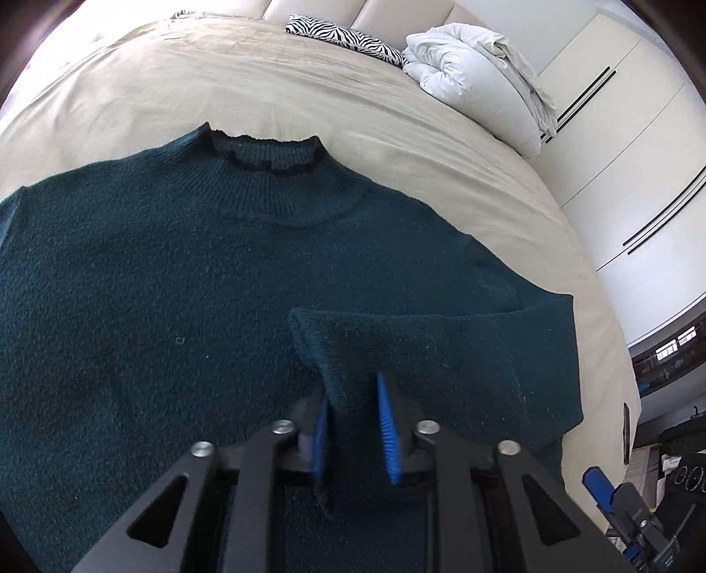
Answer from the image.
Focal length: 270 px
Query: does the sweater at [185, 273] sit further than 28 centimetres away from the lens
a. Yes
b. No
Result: b
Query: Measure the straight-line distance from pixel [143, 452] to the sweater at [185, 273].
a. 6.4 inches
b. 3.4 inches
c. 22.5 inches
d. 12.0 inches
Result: b
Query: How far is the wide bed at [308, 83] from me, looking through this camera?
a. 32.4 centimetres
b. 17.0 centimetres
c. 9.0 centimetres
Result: a
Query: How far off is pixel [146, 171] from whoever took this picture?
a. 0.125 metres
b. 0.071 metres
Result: a
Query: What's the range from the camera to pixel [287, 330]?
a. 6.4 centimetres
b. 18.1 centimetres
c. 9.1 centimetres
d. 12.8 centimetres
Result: d
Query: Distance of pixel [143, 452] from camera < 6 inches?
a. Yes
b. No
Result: a
